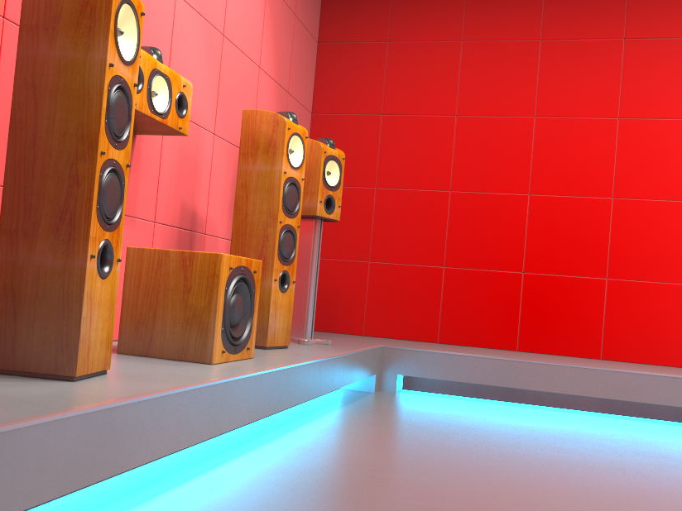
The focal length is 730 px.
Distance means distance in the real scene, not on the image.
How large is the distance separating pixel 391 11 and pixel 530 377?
2.66 meters

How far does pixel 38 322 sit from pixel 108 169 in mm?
405

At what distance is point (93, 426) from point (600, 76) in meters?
4.12

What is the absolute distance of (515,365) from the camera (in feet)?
12.7

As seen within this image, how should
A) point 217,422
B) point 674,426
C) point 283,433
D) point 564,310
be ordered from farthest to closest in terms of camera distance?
point 564,310 > point 674,426 > point 283,433 > point 217,422

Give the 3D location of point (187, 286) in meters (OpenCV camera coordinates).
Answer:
(-0.50, 0.10, 2.38)

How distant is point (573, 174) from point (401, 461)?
9.49 ft

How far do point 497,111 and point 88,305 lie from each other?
142 inches

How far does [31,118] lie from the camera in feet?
5.77

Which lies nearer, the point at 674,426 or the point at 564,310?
the point at 674,426

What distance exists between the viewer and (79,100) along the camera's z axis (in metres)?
1.75

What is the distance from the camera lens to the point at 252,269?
8.57 feet

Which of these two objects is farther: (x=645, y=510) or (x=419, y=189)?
(x=419, y=189)

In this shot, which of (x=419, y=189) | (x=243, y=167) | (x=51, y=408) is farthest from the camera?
(x=419, y=189)

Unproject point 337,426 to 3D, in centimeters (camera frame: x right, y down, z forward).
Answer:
(-1, 66, 284)

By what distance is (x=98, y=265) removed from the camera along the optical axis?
1.78m

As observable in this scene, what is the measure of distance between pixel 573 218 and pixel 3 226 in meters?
3.66

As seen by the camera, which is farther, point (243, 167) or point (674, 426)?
point (674, 426)

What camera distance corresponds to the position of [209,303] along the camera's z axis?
7.72 feet

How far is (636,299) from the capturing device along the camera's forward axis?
4490 millimetres

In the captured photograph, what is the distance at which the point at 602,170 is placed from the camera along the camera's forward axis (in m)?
4.60

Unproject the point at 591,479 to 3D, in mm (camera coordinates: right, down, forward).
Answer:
(780, 701, 2289)

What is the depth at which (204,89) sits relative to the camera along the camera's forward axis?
3.50m
